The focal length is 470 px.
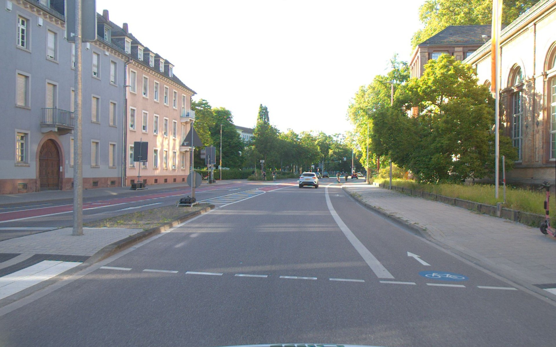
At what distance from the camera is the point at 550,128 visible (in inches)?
979

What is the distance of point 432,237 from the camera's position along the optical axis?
11.8 meters

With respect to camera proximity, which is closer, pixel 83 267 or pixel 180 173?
pixel 83 267

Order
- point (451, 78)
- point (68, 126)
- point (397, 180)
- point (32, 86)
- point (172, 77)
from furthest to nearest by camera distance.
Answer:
point (172, 77) > point (397, 180) > point (68, 126) > point (32, 86) > point (451, 78)

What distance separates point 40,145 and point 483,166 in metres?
27.6

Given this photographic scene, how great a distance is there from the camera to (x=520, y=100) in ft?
93.9

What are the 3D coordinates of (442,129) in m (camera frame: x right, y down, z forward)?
(8.91, -2.17, 26.04)

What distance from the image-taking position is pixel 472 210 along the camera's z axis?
17.8 metres

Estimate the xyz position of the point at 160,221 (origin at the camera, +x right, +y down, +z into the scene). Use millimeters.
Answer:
(-3134, 1262, 12052)

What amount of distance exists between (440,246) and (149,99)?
1652 inches

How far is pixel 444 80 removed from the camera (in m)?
28.4

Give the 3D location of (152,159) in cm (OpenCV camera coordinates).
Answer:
(-1357, -115, 4878)

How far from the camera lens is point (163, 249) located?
8.84m

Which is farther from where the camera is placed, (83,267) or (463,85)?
(463,85)

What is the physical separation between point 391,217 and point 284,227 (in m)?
5.27

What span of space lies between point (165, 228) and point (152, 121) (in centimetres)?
3961

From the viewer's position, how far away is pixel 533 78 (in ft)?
85.2

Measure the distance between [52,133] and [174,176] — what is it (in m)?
23.8

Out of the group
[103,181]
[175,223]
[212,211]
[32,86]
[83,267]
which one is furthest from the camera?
[103,181]

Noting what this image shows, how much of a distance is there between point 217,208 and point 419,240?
30.0 ft

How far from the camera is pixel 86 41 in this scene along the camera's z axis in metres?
9.31

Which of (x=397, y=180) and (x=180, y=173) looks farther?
(x=180, y=173)

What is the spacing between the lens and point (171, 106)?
54020mm
